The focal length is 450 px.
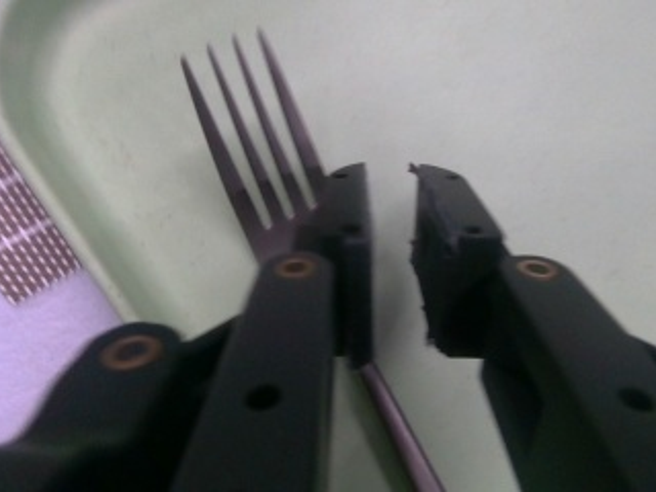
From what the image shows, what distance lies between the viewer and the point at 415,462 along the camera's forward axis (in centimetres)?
10.9

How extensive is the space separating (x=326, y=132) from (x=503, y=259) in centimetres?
5.7

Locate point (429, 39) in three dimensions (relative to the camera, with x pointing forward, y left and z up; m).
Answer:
(0.119, -0.028, 0.056)

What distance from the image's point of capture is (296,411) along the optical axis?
0.174 ft

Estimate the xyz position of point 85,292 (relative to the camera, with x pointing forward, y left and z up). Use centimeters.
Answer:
(10.7, 5.6, -1.1)

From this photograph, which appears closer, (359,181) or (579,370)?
(579,370)

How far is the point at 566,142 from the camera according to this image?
0.401 ft

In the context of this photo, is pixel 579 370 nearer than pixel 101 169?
Yes

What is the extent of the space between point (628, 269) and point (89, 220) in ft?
0.462

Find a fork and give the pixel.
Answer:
(283, 236)

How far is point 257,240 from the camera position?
10.9 cm

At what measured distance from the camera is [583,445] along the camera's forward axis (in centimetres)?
4.9

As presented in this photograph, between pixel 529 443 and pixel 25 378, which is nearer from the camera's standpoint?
pixel 529 443

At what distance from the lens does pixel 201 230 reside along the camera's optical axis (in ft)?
0.355

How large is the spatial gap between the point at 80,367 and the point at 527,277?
69 mm

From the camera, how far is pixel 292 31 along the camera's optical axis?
115mm

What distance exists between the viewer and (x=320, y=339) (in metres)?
0.063
